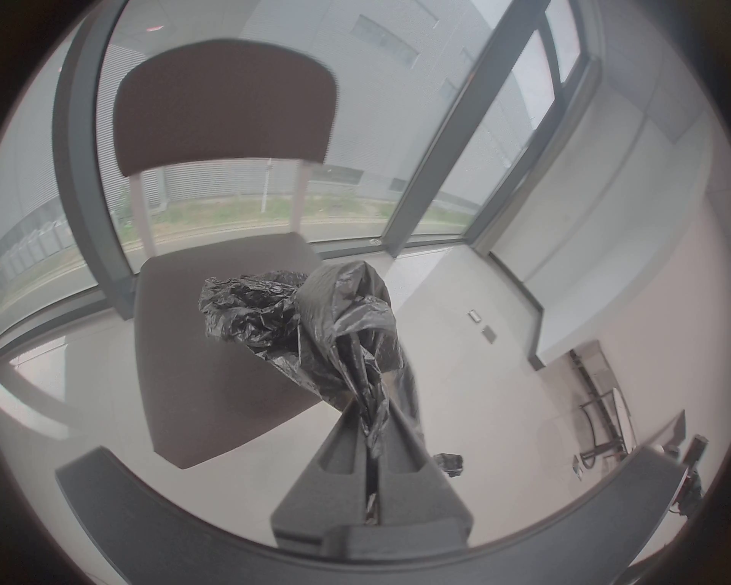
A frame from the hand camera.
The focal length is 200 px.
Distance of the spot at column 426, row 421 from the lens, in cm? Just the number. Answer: 70.9
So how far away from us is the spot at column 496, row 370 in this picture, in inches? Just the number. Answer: 41.7
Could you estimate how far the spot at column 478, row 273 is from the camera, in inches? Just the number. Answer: 73.6
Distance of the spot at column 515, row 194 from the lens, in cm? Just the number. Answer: 172.0
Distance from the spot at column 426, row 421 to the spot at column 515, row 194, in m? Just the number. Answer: 2.392
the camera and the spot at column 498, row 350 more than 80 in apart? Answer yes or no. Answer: no
